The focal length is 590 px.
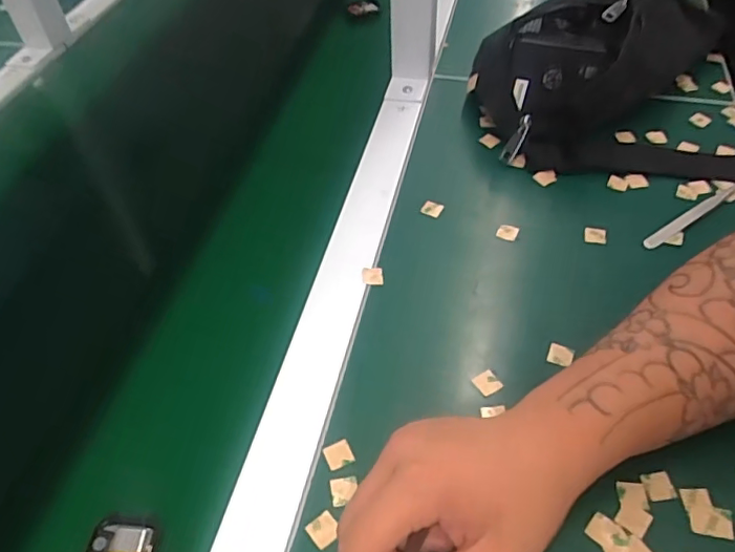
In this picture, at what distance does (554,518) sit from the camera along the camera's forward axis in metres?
0.28

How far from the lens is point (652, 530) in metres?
0.32

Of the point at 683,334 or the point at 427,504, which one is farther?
the point at 683,334

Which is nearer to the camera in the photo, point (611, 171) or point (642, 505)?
point (642, 505)

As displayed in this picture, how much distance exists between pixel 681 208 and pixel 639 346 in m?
0.21

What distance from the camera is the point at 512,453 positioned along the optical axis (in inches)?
11.33

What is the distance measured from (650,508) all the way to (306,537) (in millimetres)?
191

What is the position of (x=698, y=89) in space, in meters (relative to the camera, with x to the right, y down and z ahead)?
(0.340, -0.191, 0.602)

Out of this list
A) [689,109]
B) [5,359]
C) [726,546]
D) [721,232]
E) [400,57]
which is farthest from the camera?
[400,57]

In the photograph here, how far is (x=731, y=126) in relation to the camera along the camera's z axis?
0.56m

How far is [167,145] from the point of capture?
846 mm

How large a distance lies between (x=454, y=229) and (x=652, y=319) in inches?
7.00

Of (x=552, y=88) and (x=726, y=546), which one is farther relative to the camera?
(x=552, y=88)

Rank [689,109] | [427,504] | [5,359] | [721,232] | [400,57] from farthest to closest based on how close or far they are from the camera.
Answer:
[400,57] → [5,359] → [689,109] → [721,232] → [427,504]

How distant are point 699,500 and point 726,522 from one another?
0.02 metres

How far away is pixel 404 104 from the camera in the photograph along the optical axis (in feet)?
1.95

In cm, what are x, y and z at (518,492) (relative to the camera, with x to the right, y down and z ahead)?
(7.1, 10.1, 27.5)

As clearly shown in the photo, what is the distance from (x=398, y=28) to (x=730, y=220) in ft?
1.36

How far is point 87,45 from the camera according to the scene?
2.462 feet

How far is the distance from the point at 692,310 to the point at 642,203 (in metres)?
0.18

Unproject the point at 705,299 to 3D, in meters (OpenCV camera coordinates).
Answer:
(0.195, 0.014, 0.339)

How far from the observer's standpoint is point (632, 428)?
0.30 metres

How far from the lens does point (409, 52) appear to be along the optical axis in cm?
71.1
